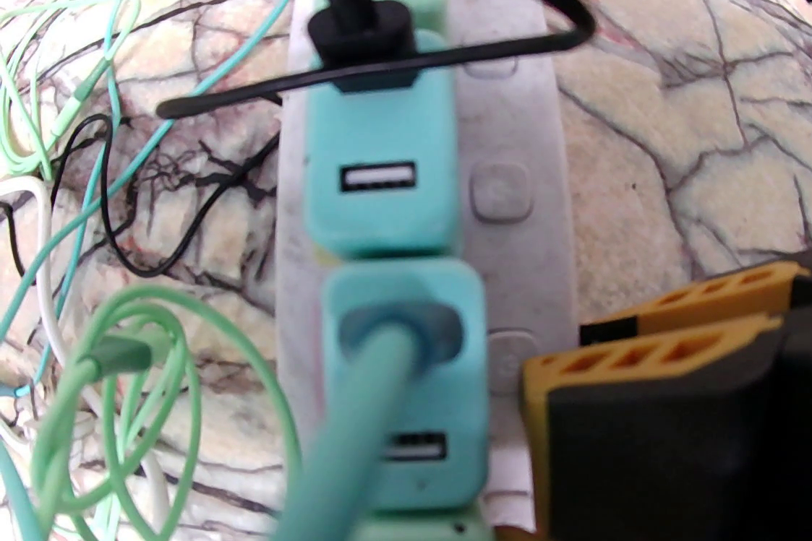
width of the teal adapter located at (380, 191)? Answer in a sentence. Answer: The width of the teal adapter located at (380, 191) is 2.4 centimeters.
Which is at less depth: the black plug or the white power strip? Answer in a sentence. Answer: Of the black plug and the white power strip, the one in front from the camera's view is the black plug.
